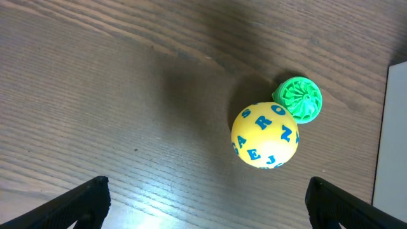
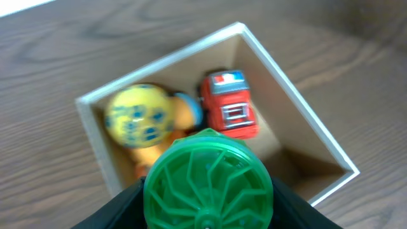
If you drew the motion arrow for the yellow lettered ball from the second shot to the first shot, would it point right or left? Right
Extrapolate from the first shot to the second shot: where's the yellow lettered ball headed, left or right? Left
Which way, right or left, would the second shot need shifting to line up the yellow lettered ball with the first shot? Right
